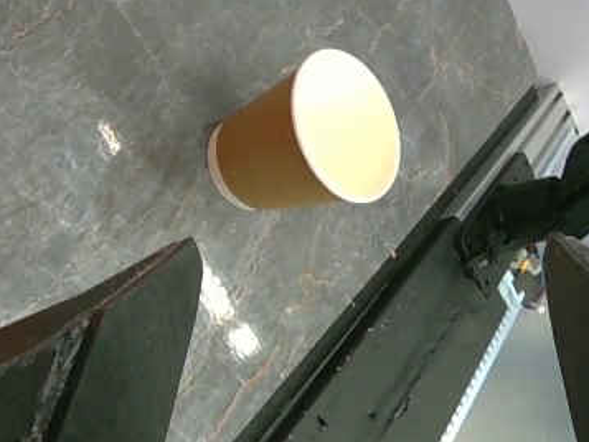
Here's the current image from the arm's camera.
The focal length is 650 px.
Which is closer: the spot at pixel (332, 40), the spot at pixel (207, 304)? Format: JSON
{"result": "spot at pixel (207, 304)"}
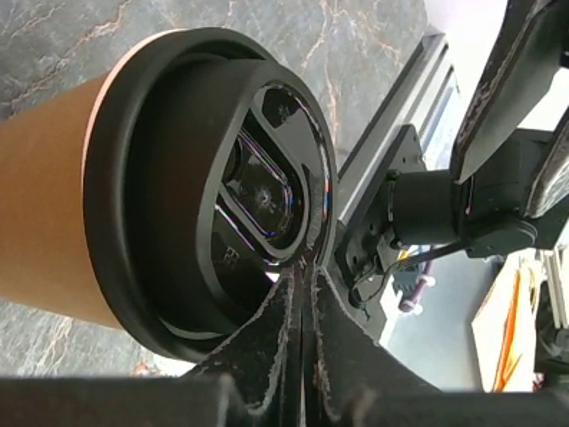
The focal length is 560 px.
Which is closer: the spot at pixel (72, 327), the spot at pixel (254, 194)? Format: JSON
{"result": "spot at pixel (254, 194)"}
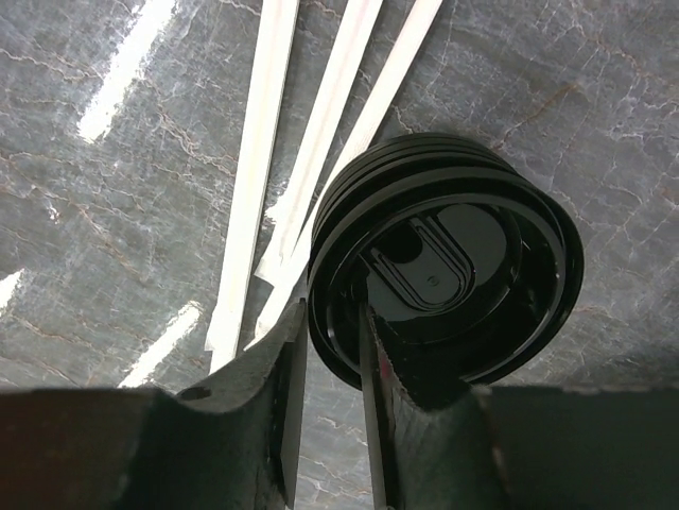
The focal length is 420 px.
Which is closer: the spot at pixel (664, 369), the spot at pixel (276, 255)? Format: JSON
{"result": "spot at pixel (276, 255)"}
